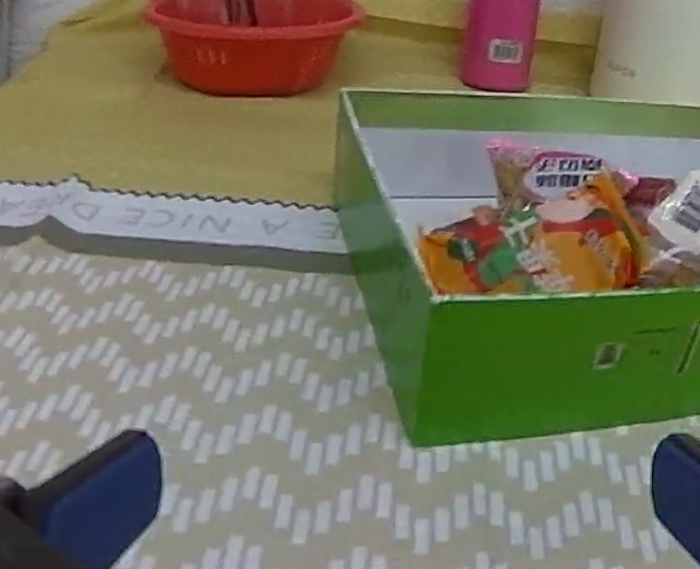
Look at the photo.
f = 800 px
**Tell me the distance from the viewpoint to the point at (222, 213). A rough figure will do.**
It's about 46 cm away.

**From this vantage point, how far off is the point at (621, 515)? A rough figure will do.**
About 28 cm.

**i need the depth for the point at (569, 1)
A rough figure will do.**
The point at (569, 1) sits about 71 cm away.

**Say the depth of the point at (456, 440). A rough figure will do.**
It's about 31 cm away.

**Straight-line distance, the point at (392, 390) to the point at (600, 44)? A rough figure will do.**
It comes to 48 cm.

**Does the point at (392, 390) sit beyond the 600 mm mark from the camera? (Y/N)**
N

